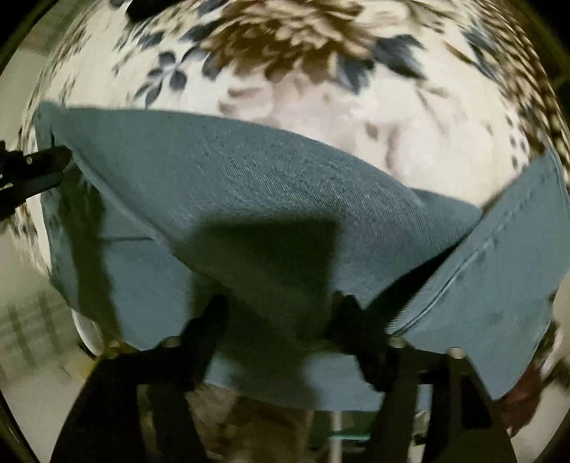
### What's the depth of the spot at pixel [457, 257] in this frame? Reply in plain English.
It's about 7.1 centimeters away.

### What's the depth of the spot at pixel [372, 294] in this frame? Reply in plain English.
It's about 8.5 centimeters away.

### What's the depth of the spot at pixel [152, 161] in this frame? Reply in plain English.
It's about 7.6 centimeters away.

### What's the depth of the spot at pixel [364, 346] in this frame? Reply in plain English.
It's about 6.8 centimeters away.

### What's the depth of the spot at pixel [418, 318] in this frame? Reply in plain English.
It's about 7.8 centimeters away.

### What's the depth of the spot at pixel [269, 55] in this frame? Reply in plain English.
It's about 6.5 centimeters away.

